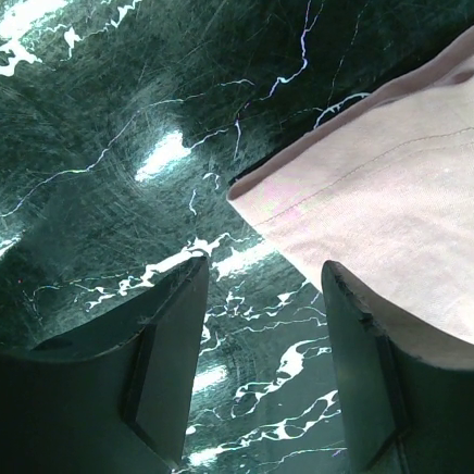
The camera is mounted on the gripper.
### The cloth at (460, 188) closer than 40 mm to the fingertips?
No

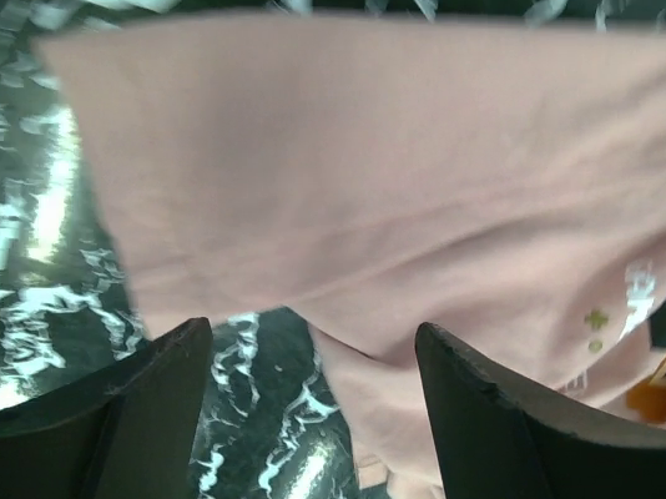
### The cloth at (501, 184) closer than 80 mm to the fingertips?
No

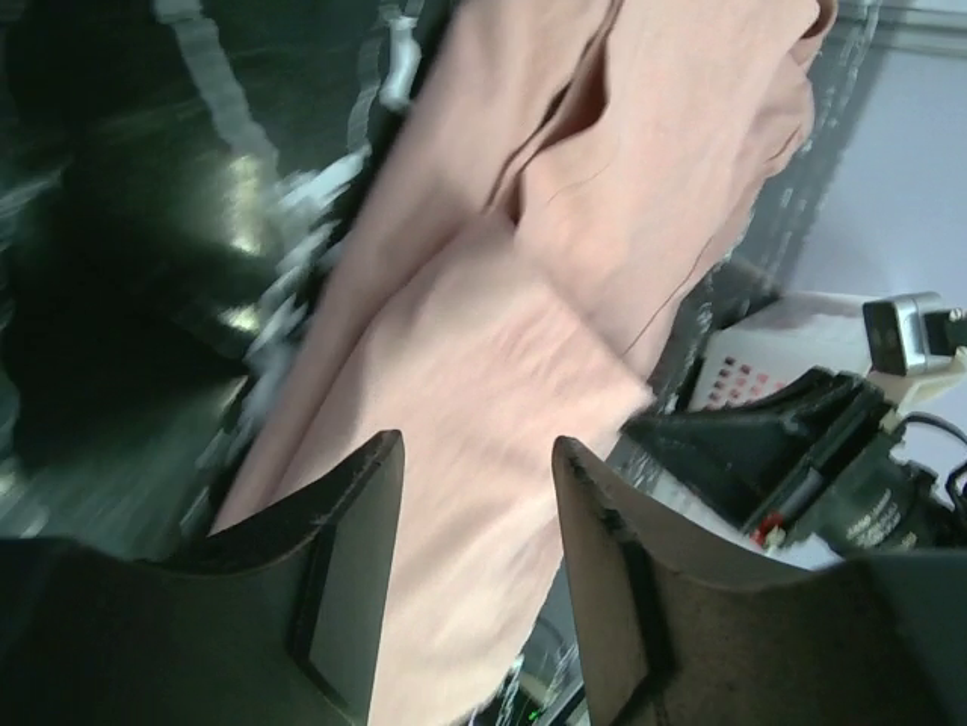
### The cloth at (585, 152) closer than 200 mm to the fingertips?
Yes

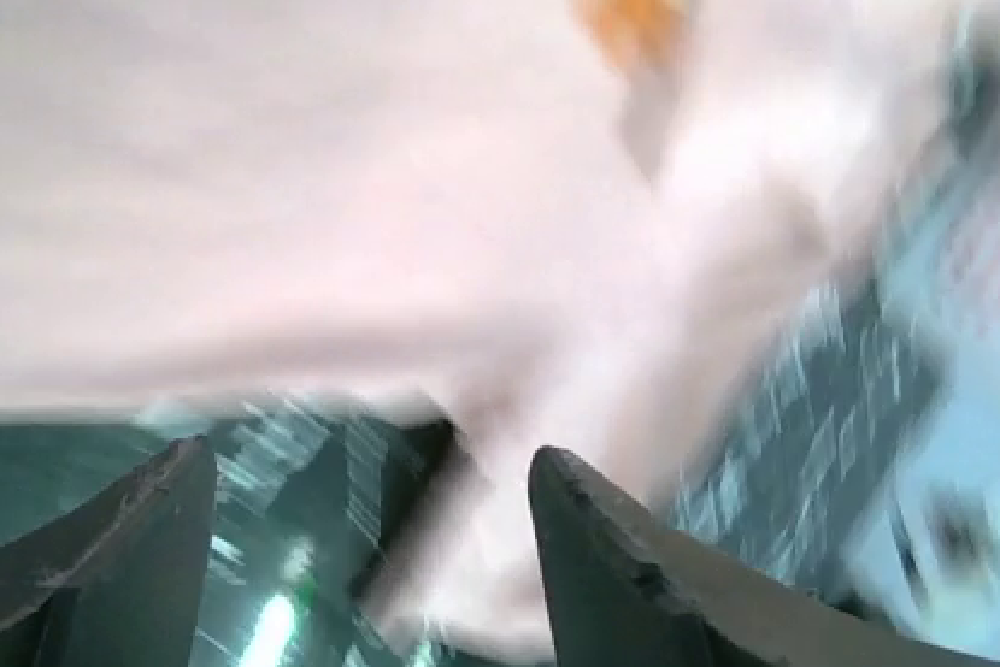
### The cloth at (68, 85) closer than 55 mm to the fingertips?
No

